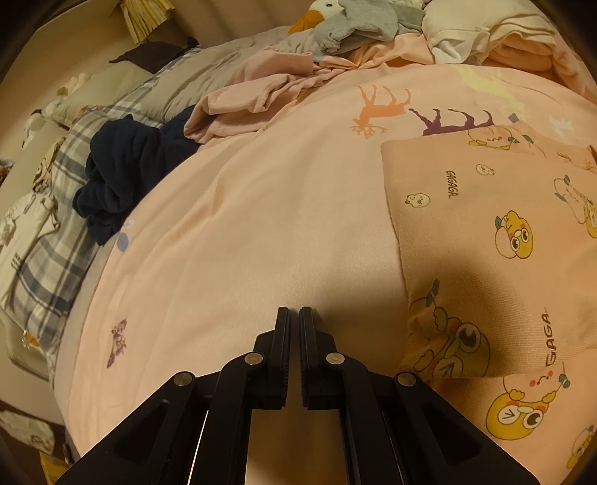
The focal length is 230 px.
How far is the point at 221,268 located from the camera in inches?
6.04

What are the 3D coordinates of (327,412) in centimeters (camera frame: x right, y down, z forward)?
(1.4, 6.8, 8.4)

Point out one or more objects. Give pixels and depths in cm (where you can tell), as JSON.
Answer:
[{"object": "dark navy garment", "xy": [126, 175], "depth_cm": 25.1}, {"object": "plaid blanket", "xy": [37, 253]}, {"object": "pink bed sheet", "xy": [261, 231], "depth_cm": 15.5}, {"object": "pink cloth", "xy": [253, 97], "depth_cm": 22.8}, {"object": "small peach garment", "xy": [485, 238], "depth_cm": 7.0}, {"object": "plush duck", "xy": [358, 22]}]

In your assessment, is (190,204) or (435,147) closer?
(435,147)

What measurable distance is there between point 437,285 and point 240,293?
10.7cm

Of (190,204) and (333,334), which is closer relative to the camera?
(333,334)

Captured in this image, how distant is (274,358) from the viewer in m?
0.078

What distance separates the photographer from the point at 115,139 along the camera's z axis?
0.224 metres

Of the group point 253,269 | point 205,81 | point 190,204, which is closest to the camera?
point 253,269

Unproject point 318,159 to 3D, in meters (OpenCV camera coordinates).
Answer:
(0.017, -0.076, 0.171)

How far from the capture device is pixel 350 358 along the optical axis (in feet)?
0.236

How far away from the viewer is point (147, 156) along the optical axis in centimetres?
25.7

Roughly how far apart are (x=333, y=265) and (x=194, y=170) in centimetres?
24.0

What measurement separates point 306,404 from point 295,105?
30.6cm

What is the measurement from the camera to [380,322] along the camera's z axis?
0.097m

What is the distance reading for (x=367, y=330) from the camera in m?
0.098

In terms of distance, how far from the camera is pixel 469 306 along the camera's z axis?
2.56 inches

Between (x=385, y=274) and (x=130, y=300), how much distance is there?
0.764 ft
